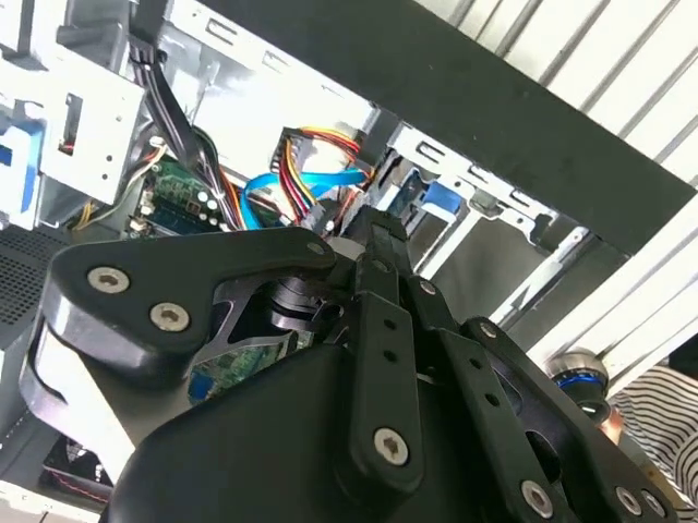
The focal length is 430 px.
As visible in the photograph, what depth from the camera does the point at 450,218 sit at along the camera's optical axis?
19.8 centimetres

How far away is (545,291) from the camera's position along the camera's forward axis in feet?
0.673

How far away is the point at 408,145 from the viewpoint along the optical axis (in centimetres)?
17.5

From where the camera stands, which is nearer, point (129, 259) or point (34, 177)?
point (129, 259)

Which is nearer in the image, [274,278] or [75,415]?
[75,415]

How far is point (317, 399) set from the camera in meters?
0.074

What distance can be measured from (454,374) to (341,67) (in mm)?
117

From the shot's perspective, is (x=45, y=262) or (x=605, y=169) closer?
(x=605, y=169)

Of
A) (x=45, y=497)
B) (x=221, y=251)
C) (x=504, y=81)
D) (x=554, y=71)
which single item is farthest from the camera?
(x=45, y=497)

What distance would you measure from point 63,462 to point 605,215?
0.419m

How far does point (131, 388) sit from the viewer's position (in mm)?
67

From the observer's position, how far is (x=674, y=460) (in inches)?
27.67

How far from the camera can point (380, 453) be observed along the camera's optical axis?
0.201 ft

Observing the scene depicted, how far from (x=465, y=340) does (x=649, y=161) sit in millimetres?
128

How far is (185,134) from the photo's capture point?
227 mm

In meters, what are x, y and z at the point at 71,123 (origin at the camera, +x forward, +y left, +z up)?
(0.186, 0.119, 0.059)

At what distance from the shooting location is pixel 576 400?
1.402ft

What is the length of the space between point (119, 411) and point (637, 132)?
0.397 meters

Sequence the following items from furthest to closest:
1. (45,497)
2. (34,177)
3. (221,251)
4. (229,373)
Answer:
(229,373)
(45,497)
(34,177)
(221,251)

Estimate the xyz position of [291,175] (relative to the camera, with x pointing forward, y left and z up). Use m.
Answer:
(0.195, 0.025, 0.038)

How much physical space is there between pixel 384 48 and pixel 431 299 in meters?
0.091

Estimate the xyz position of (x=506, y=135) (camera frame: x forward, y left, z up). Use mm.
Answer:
(165, -61, 48)

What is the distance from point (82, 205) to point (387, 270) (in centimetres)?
20.5
